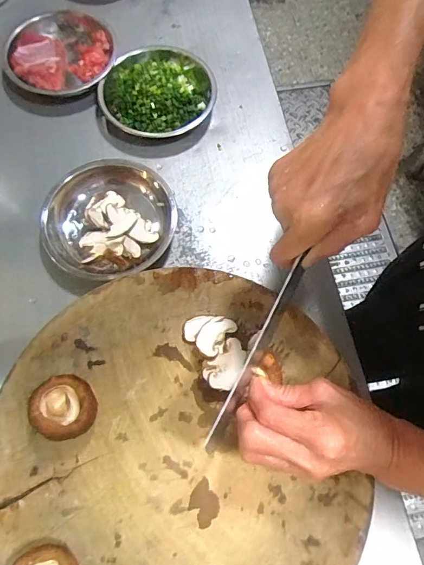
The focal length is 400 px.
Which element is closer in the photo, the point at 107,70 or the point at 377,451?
the point at 377,451

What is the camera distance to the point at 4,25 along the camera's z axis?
606mm

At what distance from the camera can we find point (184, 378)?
385 mm

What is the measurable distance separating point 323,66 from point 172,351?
5.188ft

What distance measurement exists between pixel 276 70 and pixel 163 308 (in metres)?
1.49

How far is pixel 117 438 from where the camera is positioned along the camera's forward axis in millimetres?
365

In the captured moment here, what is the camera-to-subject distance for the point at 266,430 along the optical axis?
30.2 cm

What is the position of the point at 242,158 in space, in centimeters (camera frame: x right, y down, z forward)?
(4.0, -16.1, 52.2)

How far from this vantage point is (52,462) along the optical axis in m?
0.36

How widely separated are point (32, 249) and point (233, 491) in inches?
13.79

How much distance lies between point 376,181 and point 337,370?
192 mm

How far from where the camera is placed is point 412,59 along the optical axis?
0.889ft

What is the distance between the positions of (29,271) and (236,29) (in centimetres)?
46.2

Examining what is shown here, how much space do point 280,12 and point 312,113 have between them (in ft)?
1.70

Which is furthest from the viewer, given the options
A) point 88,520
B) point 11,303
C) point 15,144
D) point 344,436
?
point 15,144

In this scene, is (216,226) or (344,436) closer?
(344,436)

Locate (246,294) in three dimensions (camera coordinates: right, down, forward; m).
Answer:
(0.036, 0.013, 0.414)

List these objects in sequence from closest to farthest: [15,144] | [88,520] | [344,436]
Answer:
[344,436] < [88,520] < [15,144]

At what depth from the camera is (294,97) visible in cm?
154.3

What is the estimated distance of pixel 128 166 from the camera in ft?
1.58

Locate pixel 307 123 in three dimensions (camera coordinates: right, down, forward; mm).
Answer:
(353, -591, 1490)

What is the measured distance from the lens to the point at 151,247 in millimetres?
473
